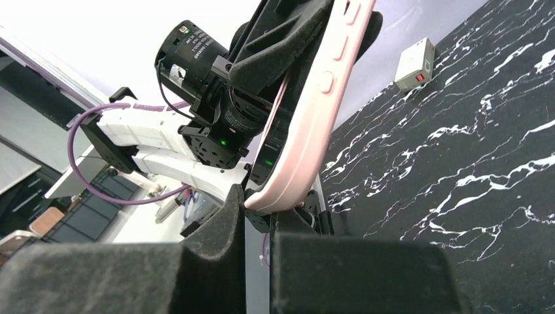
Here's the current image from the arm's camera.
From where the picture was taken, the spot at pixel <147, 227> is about 1558 millimetres away.
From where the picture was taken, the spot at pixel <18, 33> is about 611 millimetres away.
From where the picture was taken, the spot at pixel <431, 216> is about 328 millimetres away.
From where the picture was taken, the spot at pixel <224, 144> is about 305 millimetres away.
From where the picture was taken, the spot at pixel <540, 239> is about 236 millimetres away.
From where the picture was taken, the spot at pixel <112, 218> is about 2338 millimetres away.
